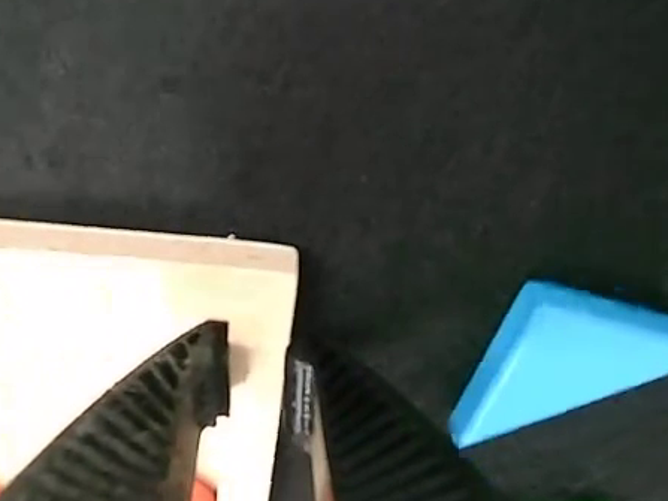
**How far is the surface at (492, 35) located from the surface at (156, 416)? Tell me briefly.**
0.074 m or so.

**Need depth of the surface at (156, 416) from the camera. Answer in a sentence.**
That's 0.101 m.

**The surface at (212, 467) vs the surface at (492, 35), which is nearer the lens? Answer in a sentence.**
I'd say the surface at (492, 35).

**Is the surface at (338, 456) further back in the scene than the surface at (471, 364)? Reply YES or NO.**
NO

